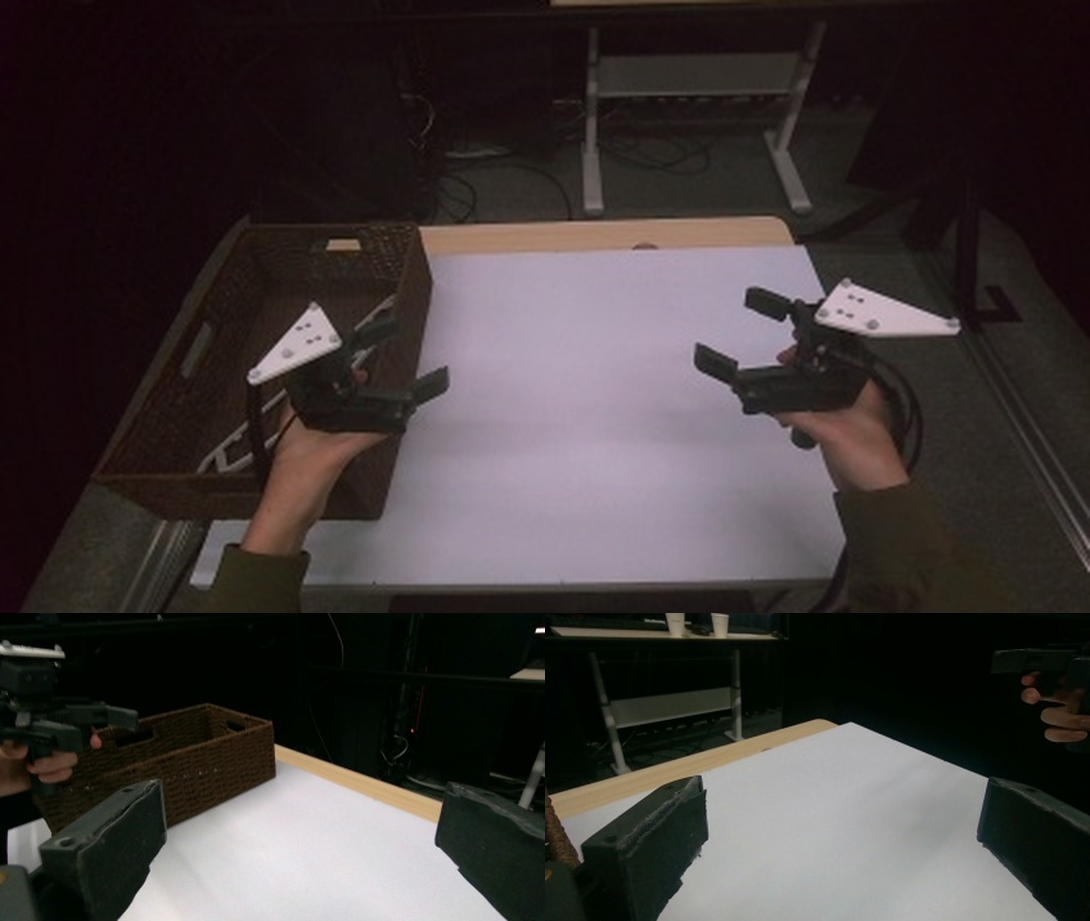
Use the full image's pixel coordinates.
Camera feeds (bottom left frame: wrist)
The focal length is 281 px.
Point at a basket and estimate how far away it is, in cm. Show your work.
Location: (185, 764)
Opposite edges: (35, 803), (273, 743)
Apparent span = sqrt((273 - 35)^2 + (803 - 743)^2) = 245 px
True span ≈ 37.2 cm
Distance = focal length * true span / apparent span = 281 * 37.2 / 245 = 42.7 cm
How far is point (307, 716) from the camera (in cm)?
150.1
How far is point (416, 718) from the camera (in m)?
1.682
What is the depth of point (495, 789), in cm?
160.4
